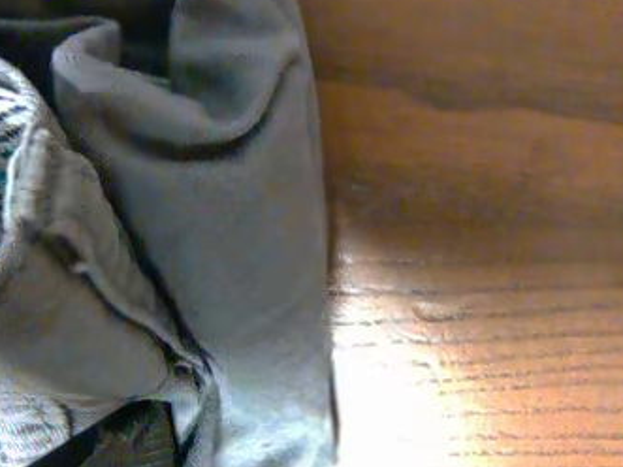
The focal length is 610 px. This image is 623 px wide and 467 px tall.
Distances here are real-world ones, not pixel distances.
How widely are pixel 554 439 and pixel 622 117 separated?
0.068 meters

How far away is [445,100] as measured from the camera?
0.107m

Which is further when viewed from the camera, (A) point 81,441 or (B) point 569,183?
(B) point 569,183

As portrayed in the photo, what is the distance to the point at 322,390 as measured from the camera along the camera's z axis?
0.117 meters

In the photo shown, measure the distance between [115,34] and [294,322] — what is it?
0.058 metres

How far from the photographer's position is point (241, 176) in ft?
0.345

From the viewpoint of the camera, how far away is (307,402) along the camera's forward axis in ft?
0.384

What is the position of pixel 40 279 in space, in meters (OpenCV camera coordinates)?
(-0.040, 0.007, 0.100)

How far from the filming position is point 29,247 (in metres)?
0.098

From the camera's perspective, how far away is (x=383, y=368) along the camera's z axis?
12.0 cm

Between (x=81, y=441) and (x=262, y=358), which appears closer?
(x=81, y=441)

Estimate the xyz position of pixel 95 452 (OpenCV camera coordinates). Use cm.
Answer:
(-2.6, 2.7, 8.2)

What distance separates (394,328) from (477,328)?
0.016 metres

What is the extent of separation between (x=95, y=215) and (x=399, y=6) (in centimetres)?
6.1

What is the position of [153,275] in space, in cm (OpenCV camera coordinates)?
(-2.6, 0.7, 10.9)

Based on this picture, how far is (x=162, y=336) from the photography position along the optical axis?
109mm

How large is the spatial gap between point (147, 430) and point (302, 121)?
0.175 feet

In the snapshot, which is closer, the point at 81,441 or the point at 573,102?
the point at 81,441

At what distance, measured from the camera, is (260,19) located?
0.335 feet

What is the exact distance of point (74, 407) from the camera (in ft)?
0.361
